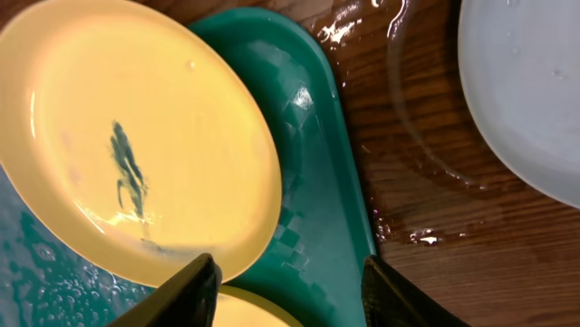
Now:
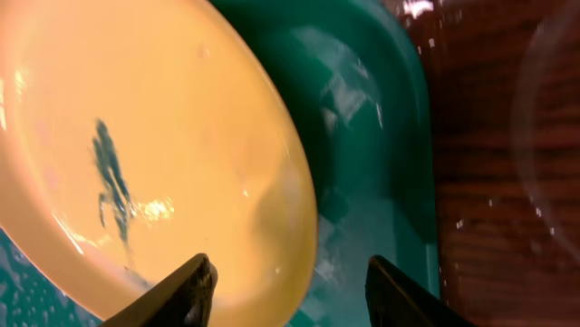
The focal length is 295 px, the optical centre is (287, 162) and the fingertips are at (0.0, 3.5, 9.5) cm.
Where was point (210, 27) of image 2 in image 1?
[188, 43]
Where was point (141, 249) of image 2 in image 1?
[155, 220]
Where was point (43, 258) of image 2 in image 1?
[73, 240]
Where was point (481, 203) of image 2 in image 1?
[383, 141]
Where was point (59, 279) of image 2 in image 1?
[89, 254]
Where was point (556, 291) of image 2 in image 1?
[436, 189]
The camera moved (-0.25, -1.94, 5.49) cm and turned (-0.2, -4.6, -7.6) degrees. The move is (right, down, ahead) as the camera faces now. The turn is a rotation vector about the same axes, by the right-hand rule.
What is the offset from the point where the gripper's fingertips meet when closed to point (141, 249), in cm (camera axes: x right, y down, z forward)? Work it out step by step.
Match in image 1: (155, 220)
Lens distortion: small
Without the rotation = (155, 220) rotated by (0.2, 4.6, 7.6) degrees = (176, 201)
Parallax in y = 201 - 249 = -48 px
Pixels from centre = 201 - 162 = 39 px
Depth = (focal length * move down - pixels from centre * move ahead) / parallax = (295 * (-1.94) - 39 * 5.49) / (-48) = (-572.3 - 214.11) / (-48) = -786.41 / (-48) = 16.4 cm
Right of the camera = (x - centre x) * depth / focal length = (141 - 287) * 16.4 / 295 = -8.1 cm
Down from the camera = (y - centre y) * depth / focal length = (249 - 162) * 16.4 / 295 = 4.8 cm
From the fingertips = (right, down, depth) - fingertips = (-8.1, 4.8, 16.4) - (0.0, 3.5, 9.5) = (-8.1, 1.3, 6.9) cm
Would the fingertips close on that exact spot? no
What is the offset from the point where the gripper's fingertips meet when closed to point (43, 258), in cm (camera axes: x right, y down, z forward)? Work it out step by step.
Match in image 1: (73, 240)
Lens distortion: small
Without the rotation = (73, 240) rotated by (0.2, 4.6, 7.6) degrees = (100, 209)
Parallax in x = 100 - 43 = 57 px
Pixels from centre = 100 - 287 = -187 px
Depth = (focal length * move right - pixels from centre * move ahead) / parallax = (295 * (-0.25) - (-187) * 5.49) / 57 = (-73.75 - (-1026.63)) / 57 = 952.88 / 57 = 16.7 cm
Right of the camera: about -14.0 cm
Down from the camera: about 5.5 cm
From the fingertips = (right, down, depth) - fingertips = (-14.0, 5.5, 16.7) - (0.0, 3.5, 9.5) = (-14.0, 2.0, 7.2) cm
Would the fingertips close on that exact spot? no
